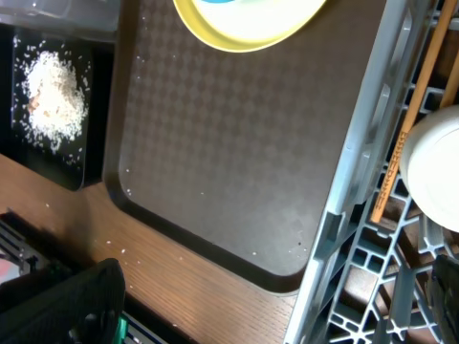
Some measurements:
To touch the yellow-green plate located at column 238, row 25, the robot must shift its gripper 1.3 in left, 2.9 in up and 9.8 in forward.
